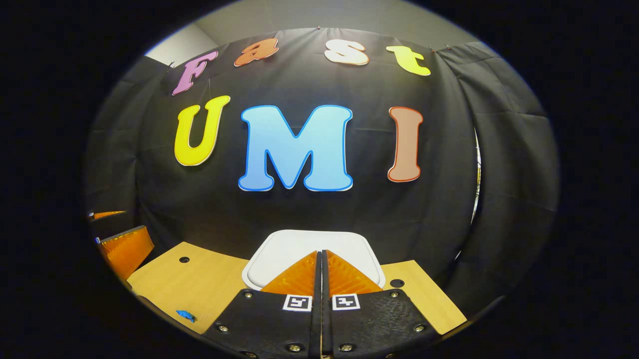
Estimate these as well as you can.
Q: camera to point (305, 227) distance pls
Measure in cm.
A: Somewhere near 51.0 cm.
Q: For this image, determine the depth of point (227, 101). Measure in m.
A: Roughly 0.434 m from the viewpoint.
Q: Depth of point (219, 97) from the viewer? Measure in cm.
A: 43.2 cm.
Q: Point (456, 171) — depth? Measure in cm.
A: Depth: 46.7 cm.
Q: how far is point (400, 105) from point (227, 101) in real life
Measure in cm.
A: The distance is about 62.8 cm.
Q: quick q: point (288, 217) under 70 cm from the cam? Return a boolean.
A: True
